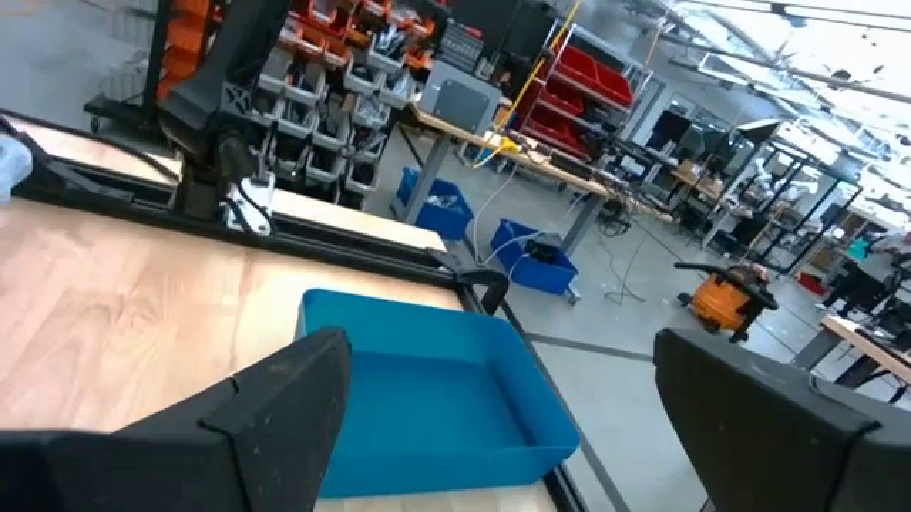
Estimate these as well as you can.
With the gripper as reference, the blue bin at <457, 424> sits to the left.
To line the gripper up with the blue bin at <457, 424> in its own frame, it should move 1.1 centimeters left and 26.0 centimeters down.
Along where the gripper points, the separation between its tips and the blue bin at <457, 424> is 27.7 centimeters.
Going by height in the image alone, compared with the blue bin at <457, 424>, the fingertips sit higher.
